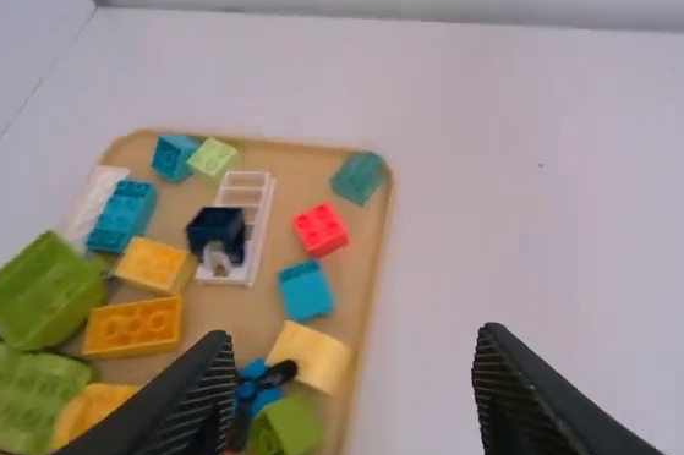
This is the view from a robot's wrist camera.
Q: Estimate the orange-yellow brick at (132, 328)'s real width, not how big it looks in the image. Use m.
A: 0.037m
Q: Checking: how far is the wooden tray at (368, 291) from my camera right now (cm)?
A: 34.5cm
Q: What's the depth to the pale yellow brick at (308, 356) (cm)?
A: 30.4cm
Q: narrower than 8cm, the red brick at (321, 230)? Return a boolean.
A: true
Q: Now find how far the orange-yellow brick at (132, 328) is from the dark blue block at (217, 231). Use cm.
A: 8.8cm
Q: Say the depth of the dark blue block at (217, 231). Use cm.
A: 33.1cm
